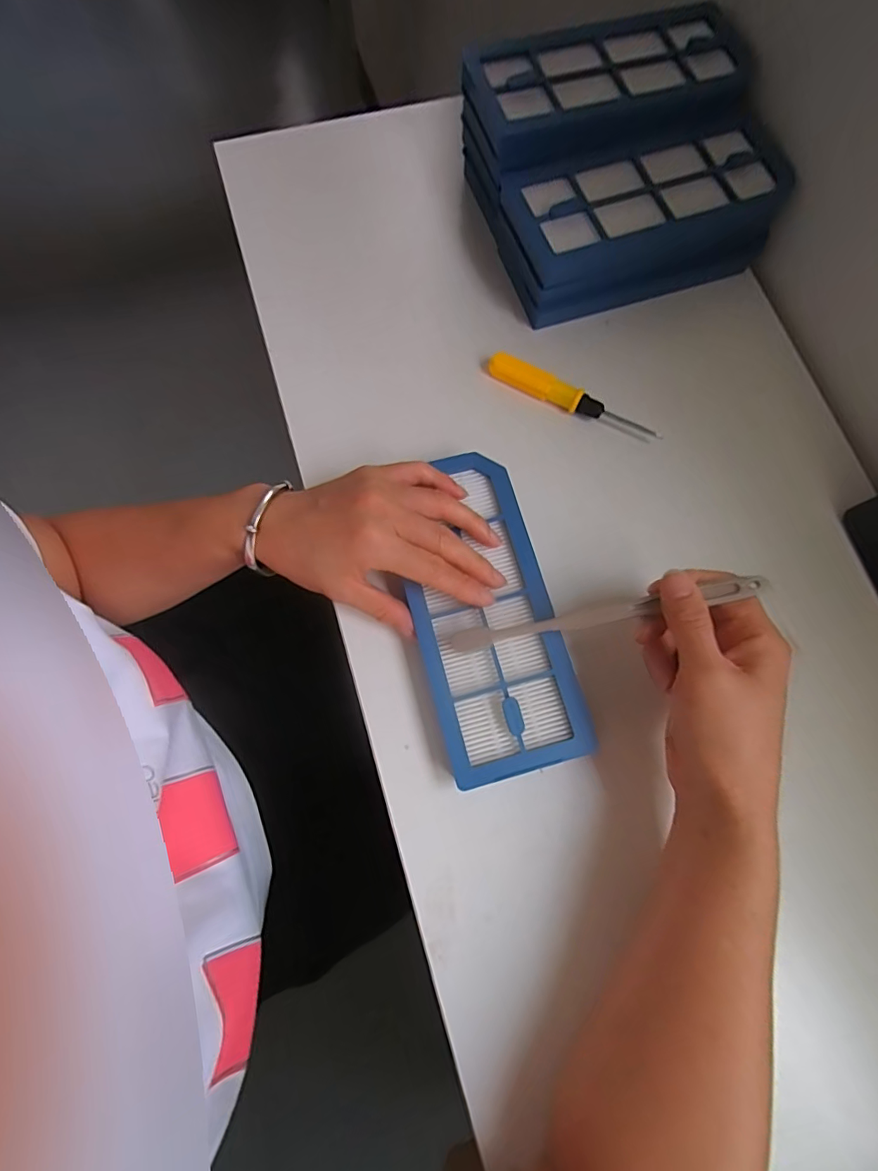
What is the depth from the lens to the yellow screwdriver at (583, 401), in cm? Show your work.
Edge pixels: (487, 361), (657, 438)
Physical size parallel to the image plane ≈ 13.8 cm
Apparent size = √((657 − 487)² + (438 − 361)²) = 187 px
Focal length ≈ 500 px
Distance = focal length × physical size / apparent size = 500 × 13.8 / 187 = 36.9 cm
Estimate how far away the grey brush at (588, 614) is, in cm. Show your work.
Edge pixels: (445, 646), (764, 584)
Physical size parallel to the image plane ≈ 18.7 cm
Apparent size = √((764 − 445)² + (646 − 584)²) = 325 px
Distance = focal length × physical size / apparent size = 500 × 18.7 / 325 = 28.8 cm
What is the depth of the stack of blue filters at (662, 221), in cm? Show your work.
Edge pixels: (501, 259), (795, 177)
Physical size parallel to the image plane ≈ 23.4 cm
Apparent size = √((795 − 501)² + (259 − 177)²) = 305 px
Distance = focal length × physical size / apparent size = 500 × 23.4 / 305 = 38.4 cm
